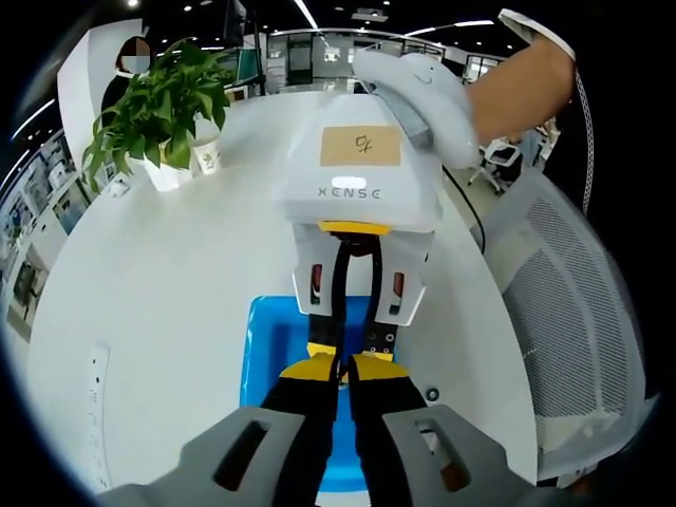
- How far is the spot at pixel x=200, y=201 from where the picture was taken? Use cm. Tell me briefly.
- The range from the camera to the spot at pixel x=200, y=201 is 36.9 centimetres.
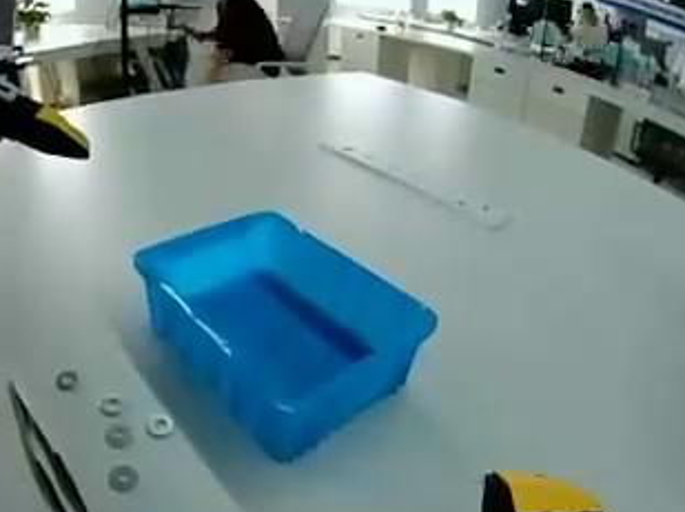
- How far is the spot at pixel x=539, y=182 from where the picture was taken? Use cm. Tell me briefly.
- The range from the camera to the spot at pixel x=539, y=182 is 69.0 centimetres.
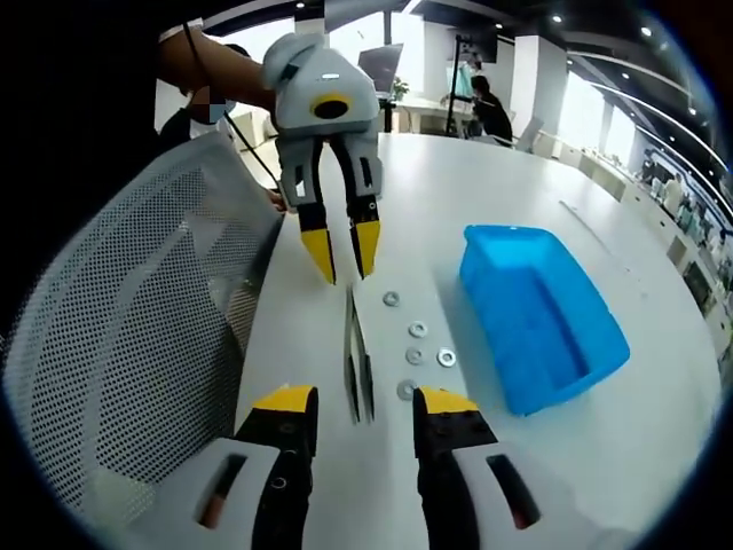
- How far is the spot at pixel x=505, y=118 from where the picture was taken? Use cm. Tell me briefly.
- The range from the camera to the spot at pixel x=505, y=118 is 166.0 centimetres.
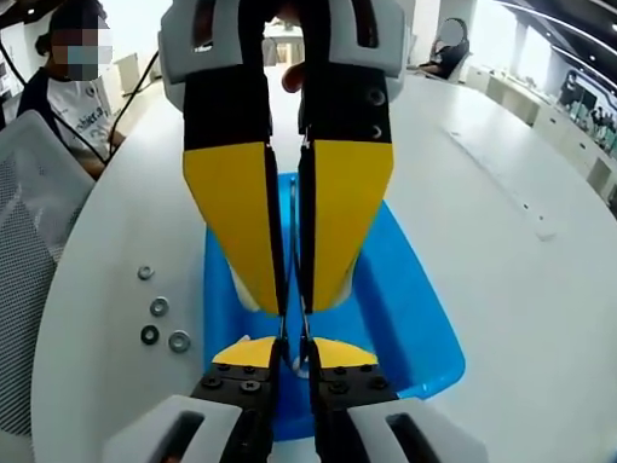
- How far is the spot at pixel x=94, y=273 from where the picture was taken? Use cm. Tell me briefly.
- The range from the camera to the spot at pixel x=94, y=273 is 17.1 centimetres.
